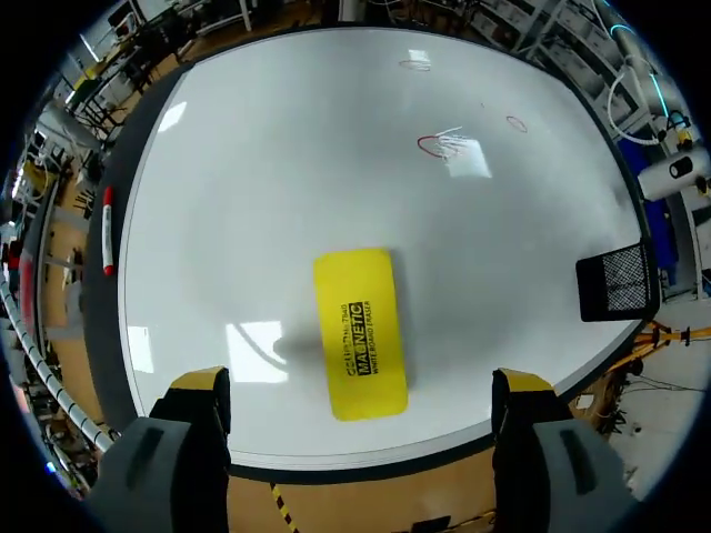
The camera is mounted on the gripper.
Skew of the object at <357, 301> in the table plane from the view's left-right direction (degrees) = 83
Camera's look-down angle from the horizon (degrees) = 80
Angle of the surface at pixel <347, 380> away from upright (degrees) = 88
